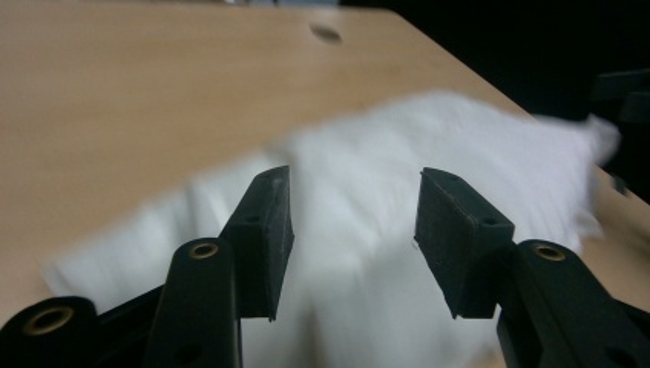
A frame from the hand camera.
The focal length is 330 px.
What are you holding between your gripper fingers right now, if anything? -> Nothing.
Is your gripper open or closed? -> My gripper is open.
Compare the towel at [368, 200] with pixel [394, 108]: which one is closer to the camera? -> Comparing the towel at [368, 200] with pixel [394, 108], the nearer to the camera is the towel at [368, 200].
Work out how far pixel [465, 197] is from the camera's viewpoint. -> Seen from the camera, pixel [465, 197] lies at a depth of 8.1 centimeters.
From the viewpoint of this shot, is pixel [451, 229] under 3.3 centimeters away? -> Nope.
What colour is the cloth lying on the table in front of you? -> The cloth is white.
